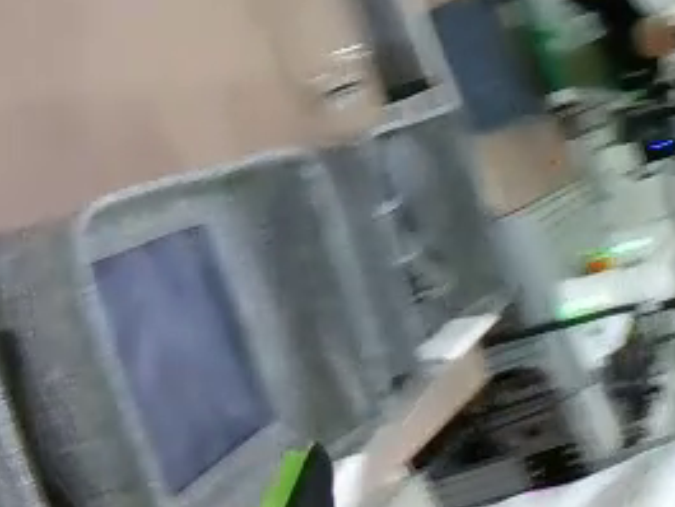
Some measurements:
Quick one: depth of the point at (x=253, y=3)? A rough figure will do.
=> About 36 inches
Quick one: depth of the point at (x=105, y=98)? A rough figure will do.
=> About 27 inches
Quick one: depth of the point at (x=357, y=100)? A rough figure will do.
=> About 42 inches
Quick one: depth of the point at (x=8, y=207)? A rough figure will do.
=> About 22 inches
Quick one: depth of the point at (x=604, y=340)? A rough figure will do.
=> About 83 inches
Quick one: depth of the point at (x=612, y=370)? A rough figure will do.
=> About 82 inches
